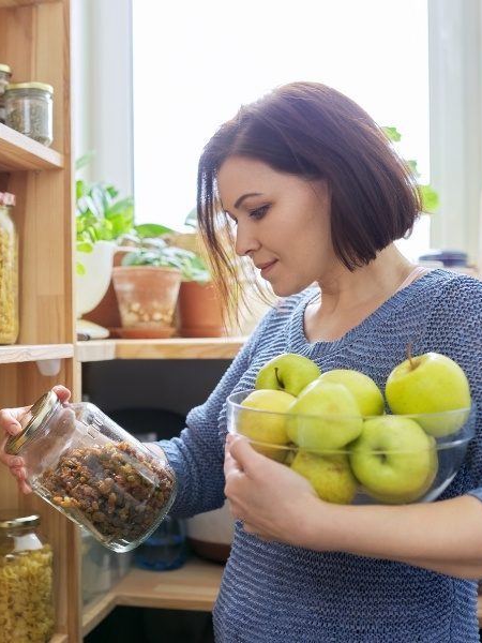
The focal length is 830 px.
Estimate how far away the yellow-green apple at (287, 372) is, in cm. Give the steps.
Endpoints: (260, 368), (317, 378)
Physical span: about 6.2 cm
Span in the image = sqrt((317 - 260)^2 + (378 - 368)^2) = 58 px
Depth = focal length * physical span / span in the image = 830 * 6.2 / 58 = 88.7 cm
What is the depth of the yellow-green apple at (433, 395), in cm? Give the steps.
Endpoints: (384, 395), (471, 395)
Physical span: about 7.9 cm
Span in the image = 471 - 384 = 87 px
Depth = focal length * physical span / span in the image = 830 * 7.9 / 87 = 75.4 cm
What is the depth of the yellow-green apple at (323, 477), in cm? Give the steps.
Endpoints: (289, 466), (350, 466)
Physical span: about 5.5 cm
Span in the image = 350 - 289 = 61 px
Depth = focal length * physical span / span in the image = 830 * 5.5 / 61 = 74.8 cm
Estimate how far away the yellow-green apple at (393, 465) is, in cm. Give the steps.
Endpoints: (393, 415), (393, 504)
Physical span: about 7.8 cm
Span in the image = 504 - 415 = 89 px
Depth = focal length * physical span / span in the image = 830 * 7.8 / 89 = 72.7 cm
